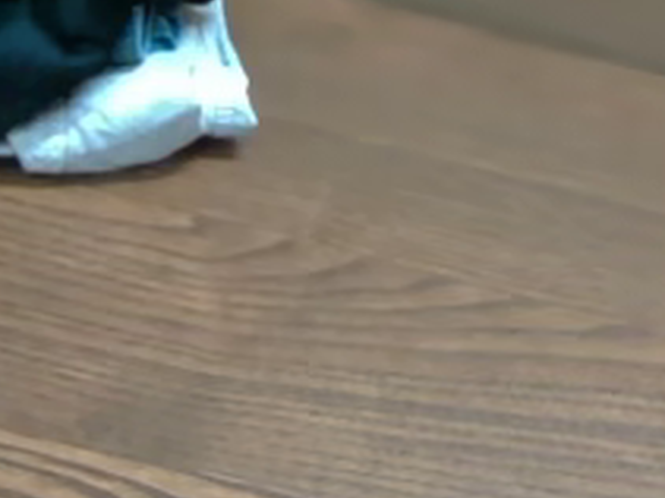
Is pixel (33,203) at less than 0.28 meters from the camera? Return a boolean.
false

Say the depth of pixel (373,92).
around 51.9 centimeters

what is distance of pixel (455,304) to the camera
around 39.6 centimeters

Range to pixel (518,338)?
around 38.7 centimeters

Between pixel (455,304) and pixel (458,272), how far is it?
around 2.1 centimeters

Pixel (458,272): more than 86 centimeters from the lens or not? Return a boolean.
false

